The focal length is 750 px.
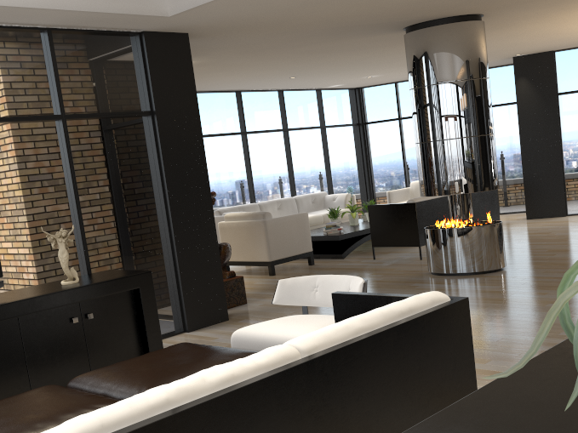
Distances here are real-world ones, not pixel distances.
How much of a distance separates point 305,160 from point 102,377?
10248mm

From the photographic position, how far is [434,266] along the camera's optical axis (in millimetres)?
8307

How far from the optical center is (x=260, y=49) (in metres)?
8.65

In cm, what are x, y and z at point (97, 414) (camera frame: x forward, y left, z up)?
(217, 55, -57)

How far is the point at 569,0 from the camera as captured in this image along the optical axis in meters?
7.66

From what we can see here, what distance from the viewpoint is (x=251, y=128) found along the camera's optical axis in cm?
1305

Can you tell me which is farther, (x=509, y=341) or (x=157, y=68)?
(x=157, y=68)

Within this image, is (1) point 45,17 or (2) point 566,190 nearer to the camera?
(1) point 45,17

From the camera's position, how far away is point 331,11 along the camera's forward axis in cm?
686

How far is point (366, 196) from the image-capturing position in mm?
15009

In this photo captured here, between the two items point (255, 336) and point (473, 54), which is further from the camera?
point (473, 54)

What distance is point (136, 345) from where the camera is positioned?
19.4 feet

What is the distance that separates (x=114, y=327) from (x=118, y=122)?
6.27 ft

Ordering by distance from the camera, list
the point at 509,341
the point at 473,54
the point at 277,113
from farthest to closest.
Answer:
1. the point at 277,113
2. the point at 473,54
3. the point at 509,341

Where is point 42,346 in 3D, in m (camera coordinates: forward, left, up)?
(5.40, 1.74, -0.93)

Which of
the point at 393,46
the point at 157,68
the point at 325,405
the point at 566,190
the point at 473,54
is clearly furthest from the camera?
the point at 566,190

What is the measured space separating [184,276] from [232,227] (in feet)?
11.0

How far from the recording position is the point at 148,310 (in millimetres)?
5910

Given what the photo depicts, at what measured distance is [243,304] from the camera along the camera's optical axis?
806 centimetres

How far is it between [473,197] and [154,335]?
19.7 ft

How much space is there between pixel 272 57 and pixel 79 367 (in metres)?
5.04

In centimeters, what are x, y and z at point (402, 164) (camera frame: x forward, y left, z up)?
(1477, -223, 102)

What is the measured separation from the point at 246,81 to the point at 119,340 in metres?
6.54
